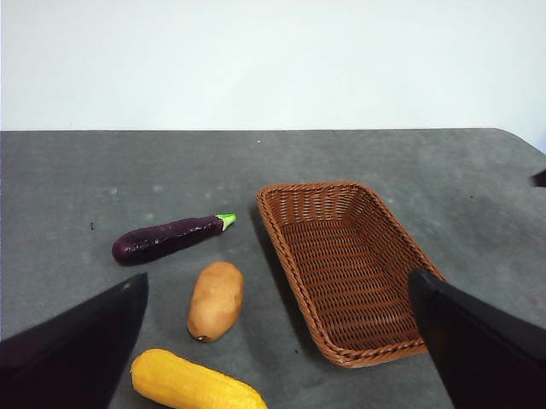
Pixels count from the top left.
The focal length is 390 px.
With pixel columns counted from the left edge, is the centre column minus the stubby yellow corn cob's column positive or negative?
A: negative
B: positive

B

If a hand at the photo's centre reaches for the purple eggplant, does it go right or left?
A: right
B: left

B

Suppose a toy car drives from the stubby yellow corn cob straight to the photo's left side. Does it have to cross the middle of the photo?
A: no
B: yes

A

